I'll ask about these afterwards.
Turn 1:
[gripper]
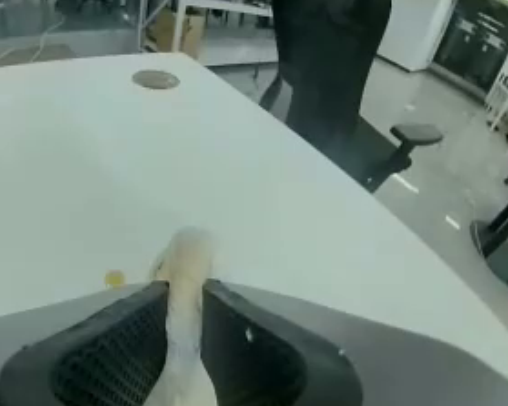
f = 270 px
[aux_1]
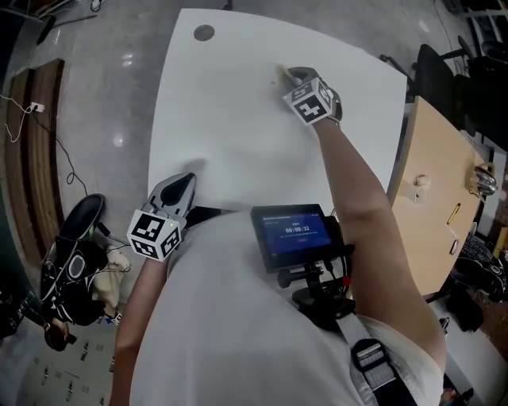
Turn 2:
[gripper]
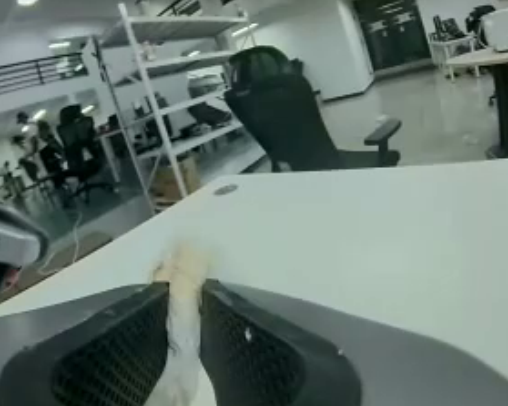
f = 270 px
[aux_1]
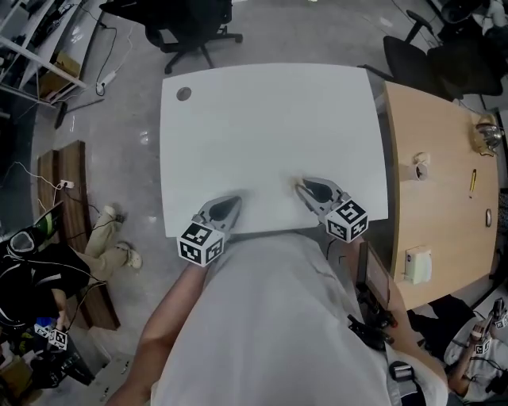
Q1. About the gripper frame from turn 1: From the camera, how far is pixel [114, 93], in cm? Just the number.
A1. 24.4

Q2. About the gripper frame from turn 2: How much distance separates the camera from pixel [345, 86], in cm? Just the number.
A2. 553.5

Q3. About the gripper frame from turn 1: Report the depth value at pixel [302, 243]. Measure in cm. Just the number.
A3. 19.0

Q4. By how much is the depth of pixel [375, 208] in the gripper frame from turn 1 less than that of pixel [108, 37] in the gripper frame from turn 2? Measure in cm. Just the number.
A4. 170.9

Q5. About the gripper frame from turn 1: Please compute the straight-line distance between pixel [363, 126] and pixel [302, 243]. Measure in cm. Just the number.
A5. 91.9

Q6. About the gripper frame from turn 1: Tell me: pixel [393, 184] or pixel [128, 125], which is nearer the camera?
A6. pixel [128, 125]

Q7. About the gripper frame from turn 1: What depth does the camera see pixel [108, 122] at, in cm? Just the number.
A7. 21.1

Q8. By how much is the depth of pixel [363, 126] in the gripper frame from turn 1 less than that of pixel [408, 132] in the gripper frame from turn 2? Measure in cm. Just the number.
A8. 208.4

